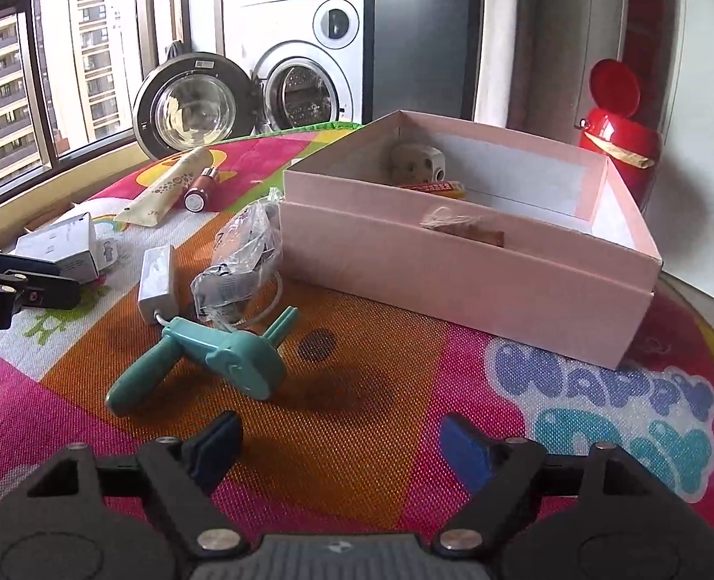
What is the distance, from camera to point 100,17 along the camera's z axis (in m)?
1.54

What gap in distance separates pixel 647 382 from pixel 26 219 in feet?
7.26

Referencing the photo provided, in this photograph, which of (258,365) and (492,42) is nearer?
(258,365)

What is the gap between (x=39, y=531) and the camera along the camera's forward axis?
0.138ft

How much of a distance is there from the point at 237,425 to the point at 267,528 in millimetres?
39

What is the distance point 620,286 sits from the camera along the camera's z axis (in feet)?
0.53

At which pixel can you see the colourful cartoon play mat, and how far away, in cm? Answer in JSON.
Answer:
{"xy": [379, 391], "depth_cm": 17.7}

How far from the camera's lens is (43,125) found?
1.43 metres

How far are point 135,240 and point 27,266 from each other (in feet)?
0.33

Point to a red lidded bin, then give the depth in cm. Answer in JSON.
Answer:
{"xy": [619, 133], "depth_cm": 87.1}

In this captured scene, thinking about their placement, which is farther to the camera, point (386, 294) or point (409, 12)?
point (409, 12)

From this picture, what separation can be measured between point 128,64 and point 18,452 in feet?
8.04

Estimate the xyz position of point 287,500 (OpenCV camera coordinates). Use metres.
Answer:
(-0.025, 0.076, 0.133)

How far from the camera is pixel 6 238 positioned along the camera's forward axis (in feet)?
4.63

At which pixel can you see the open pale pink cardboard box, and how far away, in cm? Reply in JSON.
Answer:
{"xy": [467, 276], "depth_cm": 19.4}

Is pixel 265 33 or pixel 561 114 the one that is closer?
pixel 561 114

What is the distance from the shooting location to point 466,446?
10.9cm

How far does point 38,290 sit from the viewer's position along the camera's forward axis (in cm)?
16.8

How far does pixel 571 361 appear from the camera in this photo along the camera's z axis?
0.632 ft

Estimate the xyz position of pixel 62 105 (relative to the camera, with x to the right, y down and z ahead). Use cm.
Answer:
(-152.3, -101.4, 158.7)
